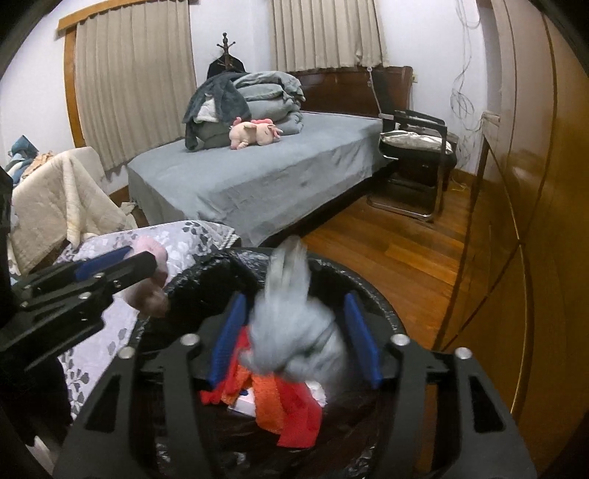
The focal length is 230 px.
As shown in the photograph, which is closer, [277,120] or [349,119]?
[277,120]

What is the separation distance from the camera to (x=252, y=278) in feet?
1.04

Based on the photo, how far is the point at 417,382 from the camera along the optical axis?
53mm

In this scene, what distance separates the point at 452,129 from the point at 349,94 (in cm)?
109.9

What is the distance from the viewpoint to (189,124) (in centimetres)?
128.5

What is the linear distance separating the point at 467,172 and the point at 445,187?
1.067ft

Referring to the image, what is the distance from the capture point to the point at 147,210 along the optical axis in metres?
1.37

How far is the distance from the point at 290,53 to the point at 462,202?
2.47 meters

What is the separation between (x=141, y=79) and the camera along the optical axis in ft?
5.05

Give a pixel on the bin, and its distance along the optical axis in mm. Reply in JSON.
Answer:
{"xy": [372, 295], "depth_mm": 270}

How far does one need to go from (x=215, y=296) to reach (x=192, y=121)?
141.9 cm

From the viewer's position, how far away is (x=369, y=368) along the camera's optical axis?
6.8cm

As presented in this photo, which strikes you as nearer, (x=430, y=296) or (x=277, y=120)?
(x=430, y=296)

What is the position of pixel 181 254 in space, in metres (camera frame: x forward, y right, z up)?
(0.394, -0.219, -0.023)

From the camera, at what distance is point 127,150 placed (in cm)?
183.8

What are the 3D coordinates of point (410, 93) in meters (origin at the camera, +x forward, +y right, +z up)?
(1.579, 1.075, 1.388)

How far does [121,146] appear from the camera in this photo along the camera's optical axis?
5.769 feet

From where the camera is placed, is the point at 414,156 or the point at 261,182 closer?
the point at 261,182
